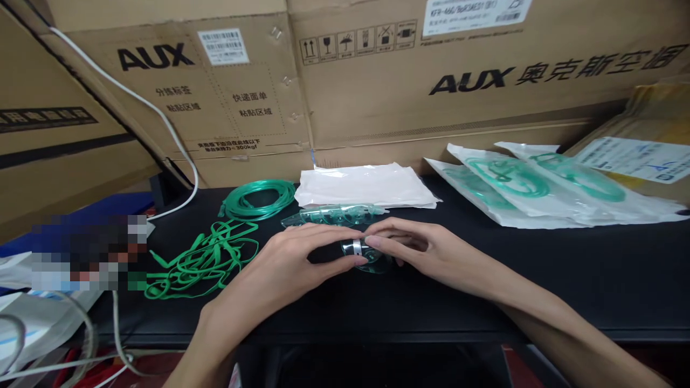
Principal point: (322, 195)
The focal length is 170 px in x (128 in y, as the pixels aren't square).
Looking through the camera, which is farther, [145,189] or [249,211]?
[145,189]

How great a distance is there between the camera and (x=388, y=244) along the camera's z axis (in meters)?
0.181

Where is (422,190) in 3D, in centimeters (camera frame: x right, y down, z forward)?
(20.0, -1.3, 34.0)

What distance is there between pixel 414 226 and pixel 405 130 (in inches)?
11.60

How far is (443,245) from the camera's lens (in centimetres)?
16.8

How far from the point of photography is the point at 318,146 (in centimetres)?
40.1

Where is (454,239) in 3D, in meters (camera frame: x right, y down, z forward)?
(0.131, 0.059, 0.168)

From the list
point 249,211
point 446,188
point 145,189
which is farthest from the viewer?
point 145,189

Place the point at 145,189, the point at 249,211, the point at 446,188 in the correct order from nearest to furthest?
the point at 249,211 → the point at 446,188 → the point at 145,189

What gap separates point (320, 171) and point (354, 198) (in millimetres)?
146

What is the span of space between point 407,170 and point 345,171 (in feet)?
0.477

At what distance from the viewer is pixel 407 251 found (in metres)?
0.171

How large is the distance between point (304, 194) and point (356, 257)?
0.199m

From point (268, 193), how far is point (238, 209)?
10.0 centimetres

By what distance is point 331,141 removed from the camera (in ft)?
1.282

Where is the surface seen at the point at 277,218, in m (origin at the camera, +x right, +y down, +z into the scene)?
(-0.092, 0.063, 0.347)

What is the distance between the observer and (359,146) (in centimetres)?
39.9

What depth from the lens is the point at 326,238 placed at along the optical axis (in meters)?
0.171

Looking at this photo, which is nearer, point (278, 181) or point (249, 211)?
point (249, 211)

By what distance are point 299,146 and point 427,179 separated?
1.095ft

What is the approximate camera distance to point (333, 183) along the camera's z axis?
38.1cm

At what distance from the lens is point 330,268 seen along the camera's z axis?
0.550 ft
